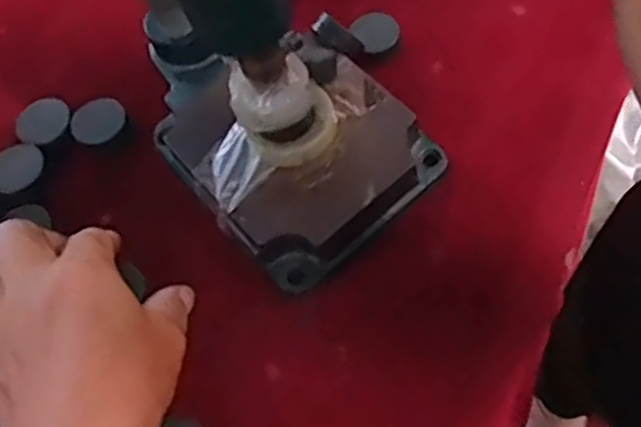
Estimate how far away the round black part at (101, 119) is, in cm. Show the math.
Edges: (70, 122), (126, 122)
True span ~ 3.4 cm
Span in the image = 126 - 70 = 56 px
Focal length ~ 710 px
Distance from the camera = focal length * true span / span in the image = 710 * 3.4 / 56 = 43.1 cm
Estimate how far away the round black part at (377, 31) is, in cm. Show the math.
Edges: (364, 14), (391, 51)
True span ~ 3.0 cm
Span in the image = sqrt((391 - 364)**2 + (51 - 14)**2) = 46 px
Distance from the camera = focal length * true span / span in the image = 710 * 3.0 / 46 = 46.3 cm
